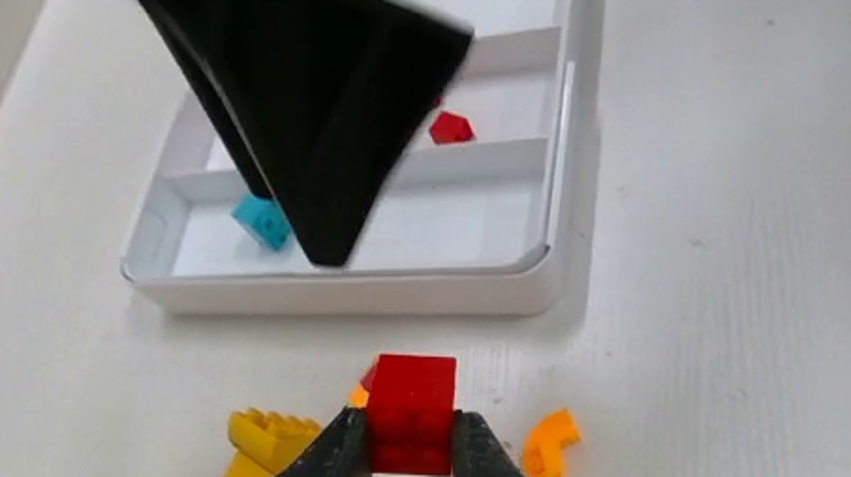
In terms of distance from the camera, is the white three-lane plastic tray at [463, 233] closer or farther than the small red plastic lego brick at [408, 412]? Format: JSON
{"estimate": "farther"}
Is a gripper opening of 30 mm wide enough to fit around the small red plastic lego brick at [408, 412]? Format: JSON
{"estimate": true}
On screen, relative to the white three-lane plastic tray at [463, 233], is the small red plastic lego brick at [408, 412] up or down? Format: JSON
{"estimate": "down"}
